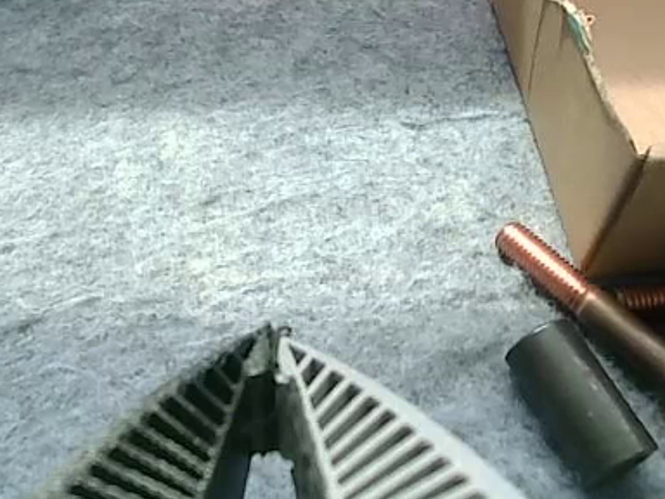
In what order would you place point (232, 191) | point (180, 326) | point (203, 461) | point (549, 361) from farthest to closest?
point (232, 191), point (180, 326), point (549, 361), point (203, 461)

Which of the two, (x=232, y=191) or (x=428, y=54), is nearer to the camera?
(x=232, y=191)

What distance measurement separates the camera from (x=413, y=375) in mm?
191

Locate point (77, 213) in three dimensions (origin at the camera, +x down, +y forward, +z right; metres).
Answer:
(-0.010, 0.221, -0.072)

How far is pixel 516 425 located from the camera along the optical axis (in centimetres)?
18.4

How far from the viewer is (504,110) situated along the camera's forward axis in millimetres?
240

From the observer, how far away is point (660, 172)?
16.8 centimetres

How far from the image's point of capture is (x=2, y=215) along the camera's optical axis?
0.725ft

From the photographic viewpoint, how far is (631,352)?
0.612 ft

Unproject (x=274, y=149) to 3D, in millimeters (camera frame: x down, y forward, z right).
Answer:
(-30, 232, -17)

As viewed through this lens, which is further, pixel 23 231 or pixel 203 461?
pixel 23 231

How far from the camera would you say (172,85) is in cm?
24.9

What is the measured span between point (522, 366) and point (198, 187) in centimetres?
10.3

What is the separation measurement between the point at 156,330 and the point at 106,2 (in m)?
0.133

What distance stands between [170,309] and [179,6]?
121mm

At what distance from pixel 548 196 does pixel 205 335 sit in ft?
0.337

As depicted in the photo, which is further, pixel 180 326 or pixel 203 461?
pixel 180 326

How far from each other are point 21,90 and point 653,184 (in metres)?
0.190

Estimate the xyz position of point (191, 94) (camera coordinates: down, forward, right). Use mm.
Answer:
(-49, 246, -45)

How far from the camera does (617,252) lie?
19.4cm

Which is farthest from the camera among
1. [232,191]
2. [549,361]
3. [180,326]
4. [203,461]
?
[232,191]

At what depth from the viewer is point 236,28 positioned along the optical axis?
263 millimetres

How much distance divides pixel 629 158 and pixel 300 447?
0.323 ft
